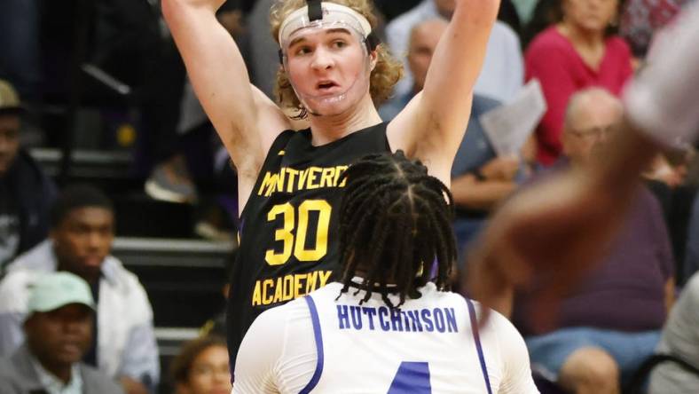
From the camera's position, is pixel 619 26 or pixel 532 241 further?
pixel 619 26

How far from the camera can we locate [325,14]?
7316mm

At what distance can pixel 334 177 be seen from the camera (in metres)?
7.07

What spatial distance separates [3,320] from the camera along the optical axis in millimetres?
11898

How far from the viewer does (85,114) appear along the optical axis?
1770 cm

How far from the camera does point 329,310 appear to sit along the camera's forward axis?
20.1ft

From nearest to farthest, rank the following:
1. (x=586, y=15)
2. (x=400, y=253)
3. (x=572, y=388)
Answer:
(x=400, y=253)
(x=572, y=388)
(x=586, y=15)

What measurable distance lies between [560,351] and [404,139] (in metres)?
3.86

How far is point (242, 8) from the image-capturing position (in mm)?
16422

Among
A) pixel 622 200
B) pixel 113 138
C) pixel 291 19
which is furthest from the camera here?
pixel 113 138

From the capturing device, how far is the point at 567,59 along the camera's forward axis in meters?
14.6

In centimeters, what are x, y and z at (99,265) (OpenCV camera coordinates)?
(-118, 32, 1248)

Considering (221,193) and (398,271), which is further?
(221,193)

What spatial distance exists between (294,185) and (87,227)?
539 cm

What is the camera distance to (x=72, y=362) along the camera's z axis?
11.3 metres

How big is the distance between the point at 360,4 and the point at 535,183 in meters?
4.97

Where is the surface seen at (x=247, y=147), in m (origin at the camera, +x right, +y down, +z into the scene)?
(-0.30, -0.14, 7.64)

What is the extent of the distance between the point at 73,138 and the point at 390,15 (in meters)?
2.35

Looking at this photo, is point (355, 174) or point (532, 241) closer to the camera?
point (532, 241)

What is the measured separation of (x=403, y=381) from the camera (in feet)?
19.6

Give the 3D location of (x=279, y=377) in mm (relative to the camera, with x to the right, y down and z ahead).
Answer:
(-160, 415, 6062)

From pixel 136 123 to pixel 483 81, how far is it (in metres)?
2.42

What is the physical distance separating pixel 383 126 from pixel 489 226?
465cm
